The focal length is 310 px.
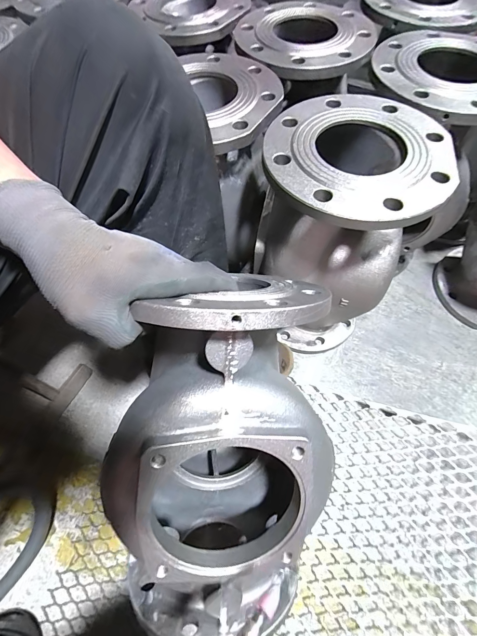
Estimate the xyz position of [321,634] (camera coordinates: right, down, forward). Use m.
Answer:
(0.115, 0.437, 0.429)

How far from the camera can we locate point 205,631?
318mm

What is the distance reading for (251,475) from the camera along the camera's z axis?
0.377m

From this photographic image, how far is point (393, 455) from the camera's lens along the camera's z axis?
20.16 inches

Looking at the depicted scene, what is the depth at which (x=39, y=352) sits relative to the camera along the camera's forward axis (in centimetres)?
67.6

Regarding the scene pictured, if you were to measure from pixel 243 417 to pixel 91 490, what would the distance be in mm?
427

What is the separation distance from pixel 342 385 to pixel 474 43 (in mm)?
545

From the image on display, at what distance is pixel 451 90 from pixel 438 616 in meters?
0.687

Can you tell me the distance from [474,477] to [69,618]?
626 mm

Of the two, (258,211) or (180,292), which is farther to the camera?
(258,211)

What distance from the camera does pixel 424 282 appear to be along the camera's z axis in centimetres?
67.7

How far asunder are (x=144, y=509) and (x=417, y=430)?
17.82 inches

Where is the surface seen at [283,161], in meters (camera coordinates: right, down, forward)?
(0.050, -0.174, 0.346)

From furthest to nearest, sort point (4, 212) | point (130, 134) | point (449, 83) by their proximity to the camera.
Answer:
point (449, 83) > point (130, 134) > point (4, 212)

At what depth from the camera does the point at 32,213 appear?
20.9cm

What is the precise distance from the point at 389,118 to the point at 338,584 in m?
0.633

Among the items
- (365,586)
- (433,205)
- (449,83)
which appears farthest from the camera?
(365,586)

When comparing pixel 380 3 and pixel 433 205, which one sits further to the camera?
pixel 380 3

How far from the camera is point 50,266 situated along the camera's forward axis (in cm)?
20.7

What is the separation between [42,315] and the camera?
678 millimetres

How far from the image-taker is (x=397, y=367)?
601 mm

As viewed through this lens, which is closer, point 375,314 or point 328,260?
point 328,260

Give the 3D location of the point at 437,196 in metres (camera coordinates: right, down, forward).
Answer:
(0.197, -0.120, 0.307)
